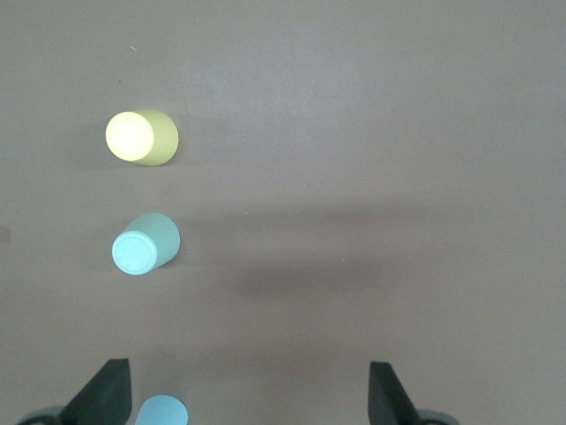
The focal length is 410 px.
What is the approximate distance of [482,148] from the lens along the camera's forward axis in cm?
55.7

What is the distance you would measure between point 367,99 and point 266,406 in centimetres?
47.7

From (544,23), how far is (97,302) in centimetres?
72.2

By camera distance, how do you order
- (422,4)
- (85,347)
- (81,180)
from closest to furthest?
(422,4) → (81,180) → (85,347)

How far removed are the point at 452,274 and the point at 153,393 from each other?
19.06 inches

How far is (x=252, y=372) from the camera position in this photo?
607 millimetres

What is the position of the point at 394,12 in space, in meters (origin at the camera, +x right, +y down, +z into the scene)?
(0.145, -0.259, 0.528)

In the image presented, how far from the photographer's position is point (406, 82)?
54.2 centimetres

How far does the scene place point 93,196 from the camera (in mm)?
564

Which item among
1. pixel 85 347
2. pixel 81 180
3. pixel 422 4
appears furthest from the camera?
pixel 85 347

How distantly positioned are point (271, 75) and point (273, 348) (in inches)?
15.29

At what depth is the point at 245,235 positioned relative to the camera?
57.5 centimetres

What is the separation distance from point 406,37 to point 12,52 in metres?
0.519

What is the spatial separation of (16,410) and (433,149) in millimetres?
739

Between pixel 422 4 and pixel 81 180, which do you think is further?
pixel 81 180

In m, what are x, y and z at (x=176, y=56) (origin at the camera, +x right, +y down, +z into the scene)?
(-0.140, -0.206, 0.535)

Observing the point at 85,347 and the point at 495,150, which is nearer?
the point at 495,150

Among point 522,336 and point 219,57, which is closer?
point 219,57

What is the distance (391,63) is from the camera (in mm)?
538

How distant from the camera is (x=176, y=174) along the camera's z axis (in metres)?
0.561

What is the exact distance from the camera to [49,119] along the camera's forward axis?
1.794ft

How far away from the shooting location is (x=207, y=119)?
0.549m

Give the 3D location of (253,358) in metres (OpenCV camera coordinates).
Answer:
(-0.044, 0.220, 0.603)
